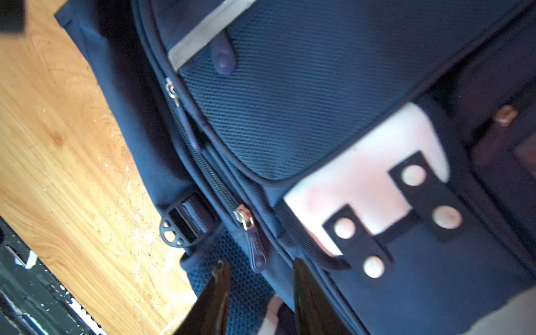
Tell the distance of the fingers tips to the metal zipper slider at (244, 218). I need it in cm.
Around 4.7 centimetres, I'd say.
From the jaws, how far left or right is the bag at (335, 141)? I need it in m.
It comes to 0.051 metres right.
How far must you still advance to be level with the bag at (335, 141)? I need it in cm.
The bag at (335, 141) is 5.5 centimetres ahead.
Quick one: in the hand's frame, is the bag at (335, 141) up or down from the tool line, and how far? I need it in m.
It's 0.043 metres up in the gripper's frame.
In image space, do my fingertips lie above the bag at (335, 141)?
No.
